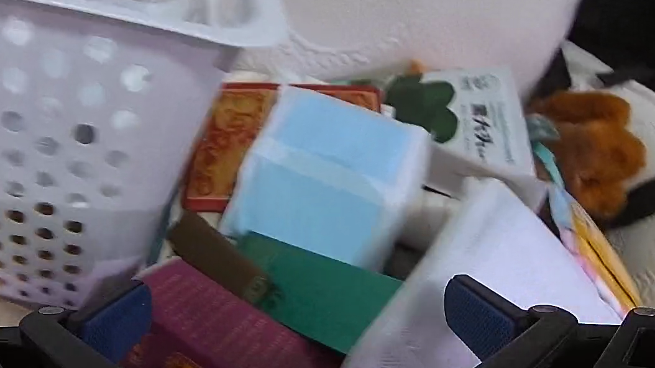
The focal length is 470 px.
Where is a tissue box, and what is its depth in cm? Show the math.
Location: (331, 174)
Endpoints: (246, 155), (406, 210)
Size in the image = √((406 - 246)² + (210 - 155)²) = 169 px
Real size ≈ 10.1 cm
Distance from the camera = focal length × real size / size in the image = 470 × 10.1 / 169 = 28.1 cm
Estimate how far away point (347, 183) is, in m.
0.274
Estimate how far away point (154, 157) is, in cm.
14.1
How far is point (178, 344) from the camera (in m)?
0.165
